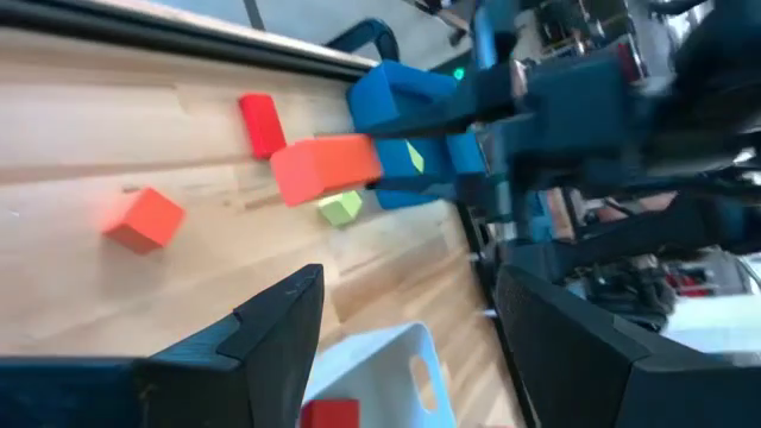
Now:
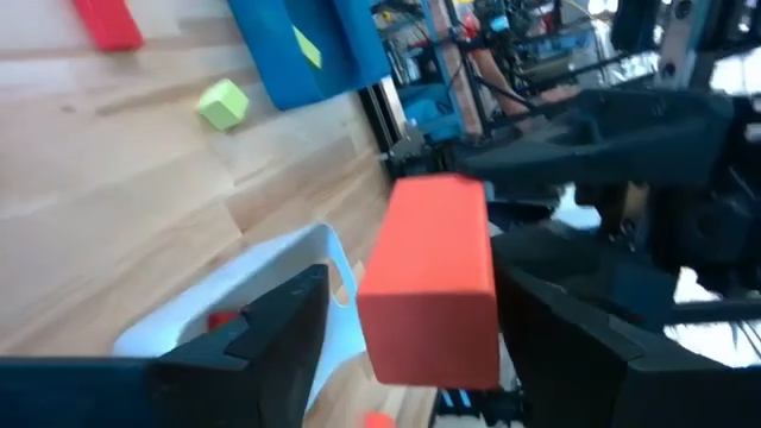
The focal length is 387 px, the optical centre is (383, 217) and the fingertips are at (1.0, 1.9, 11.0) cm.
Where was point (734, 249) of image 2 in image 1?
out of view
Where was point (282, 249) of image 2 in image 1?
[377, 346]
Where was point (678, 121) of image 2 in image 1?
out of view
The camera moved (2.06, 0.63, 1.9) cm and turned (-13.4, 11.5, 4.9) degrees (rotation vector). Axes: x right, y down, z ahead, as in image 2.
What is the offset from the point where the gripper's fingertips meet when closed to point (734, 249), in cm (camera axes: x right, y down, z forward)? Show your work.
Same point in image 1: out of view, so can't triangulate
Depth ≈ 14.2 cm
Right of the camera ≈ 13.1 cm
Down from the camera ≈ 1.2 cm
From the fingertips = (right, down, depth) - fingertips = (13.1, 1.2, 14.2) - (1.0, 1.9, 11.0) = (12.1, -0.7, 3.2) cm
Between the fingers? no
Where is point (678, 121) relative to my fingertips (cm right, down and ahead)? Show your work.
Same point in image 1: out of view, so can't triangulate
Depth ≈ 14.1 cm
Right of the camera ≈ 10.9 cm
Down from the camera ≈ -3.6 cm
From the fingertips = (right, down, depth) - fingertips = (10.9, -3.6, 14.1) - (1.0, 1.9, 11.0) = (9.9, -5.5, 3.1) cm
Between the fingers? no
